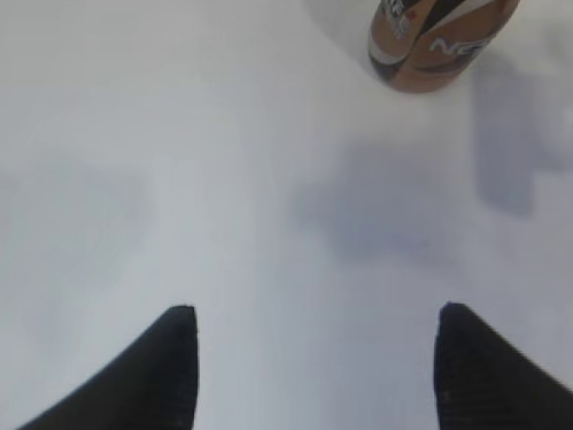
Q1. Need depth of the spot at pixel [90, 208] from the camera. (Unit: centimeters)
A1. 29.9 centimeters.

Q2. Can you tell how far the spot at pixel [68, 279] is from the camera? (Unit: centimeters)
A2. 29.2 centimeters.

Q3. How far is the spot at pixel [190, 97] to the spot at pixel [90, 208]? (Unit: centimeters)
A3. 8.0 centimeters.

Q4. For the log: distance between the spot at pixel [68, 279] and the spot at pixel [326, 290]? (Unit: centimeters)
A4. 13.2 centimeters.

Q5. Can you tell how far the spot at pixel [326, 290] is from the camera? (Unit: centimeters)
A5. 30.0 centimeters.

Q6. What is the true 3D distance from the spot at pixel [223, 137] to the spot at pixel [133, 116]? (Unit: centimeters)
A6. 4.9 centimeters.

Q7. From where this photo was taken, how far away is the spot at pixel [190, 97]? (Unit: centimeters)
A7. 31.3 centimeters.

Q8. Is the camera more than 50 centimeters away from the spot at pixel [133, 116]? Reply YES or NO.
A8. NO.

